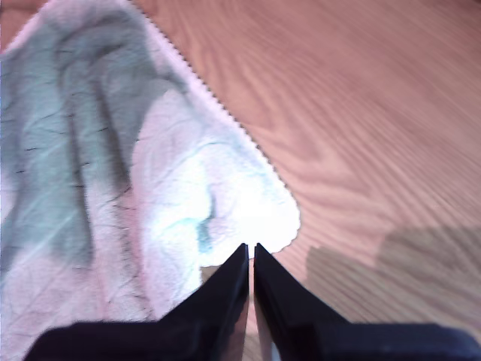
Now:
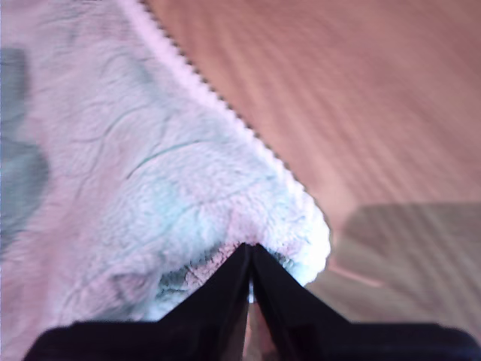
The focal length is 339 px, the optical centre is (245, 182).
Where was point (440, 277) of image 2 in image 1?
[406, 205]
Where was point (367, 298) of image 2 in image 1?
[361, 225]
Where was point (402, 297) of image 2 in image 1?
[384, 221]
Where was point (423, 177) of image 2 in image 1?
[387, 144]
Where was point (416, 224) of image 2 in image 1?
[387, 174]
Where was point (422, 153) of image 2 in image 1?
[385, 130]
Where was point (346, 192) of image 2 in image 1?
[340, 160]
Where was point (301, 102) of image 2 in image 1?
[302, 106]
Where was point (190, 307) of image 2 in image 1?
on the gripper
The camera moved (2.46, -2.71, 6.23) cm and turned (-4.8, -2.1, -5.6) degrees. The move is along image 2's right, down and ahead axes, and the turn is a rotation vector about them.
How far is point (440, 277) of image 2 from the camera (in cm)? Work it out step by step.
In image 1: (406, 205)
Lens distortion: small
With the camera's turn undone = (406, 205) rotated by (4.8, 2.1, 5.6) degrees = (419, 193)
Parallax in y = 193 − 277 = -84 px
Pixels from centre = 193 − 182 = 11 px
Depth = (focal length × move down − pixels from centre × move ahead) ÷ parallax = (339 × (-2.71) − 11 × 6.23) ÷ (-84) = (-918.69 − 68.53) ÷ (-84) = -987.22 ÷ (-84) = 11.8 cm
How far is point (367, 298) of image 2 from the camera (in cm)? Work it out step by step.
In image 1: (361, 225)
Lens distortion: small
With the camera's turn undone = (361, 225) rotated by (4.8, 2.1, 5.6) degrees = (371, 209)
Parallax in y = 209 − 298 = -89 px
Pixels from centre = 209 − 182 = 27 px
Depth = (focal length × move down − pixels from centre × move ahead) ÷ parallax = (339 × (-2.71) − 27 × 6.23) ÷ (-89) = (-918.69 − 168.21) ÷ (-89) = -1086.9 ÷ (-89) = 12.2 cm
